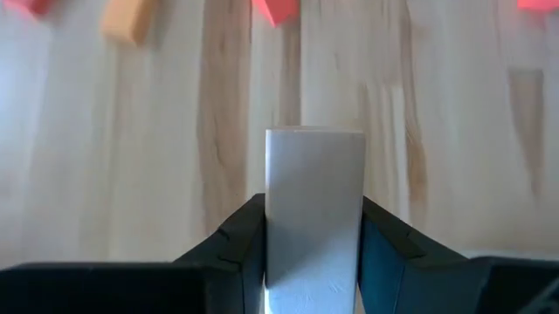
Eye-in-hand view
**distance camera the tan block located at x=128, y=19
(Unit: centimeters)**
23.8 centimeters

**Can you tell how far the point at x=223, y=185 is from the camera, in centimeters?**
23.2 centimeters

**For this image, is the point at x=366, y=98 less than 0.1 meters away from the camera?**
Nope

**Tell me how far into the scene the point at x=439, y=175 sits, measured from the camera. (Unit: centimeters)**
23.6 centimeters

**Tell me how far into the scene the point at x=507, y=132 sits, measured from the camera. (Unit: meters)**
0.243 meters

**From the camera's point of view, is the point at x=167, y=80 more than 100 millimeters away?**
Yep

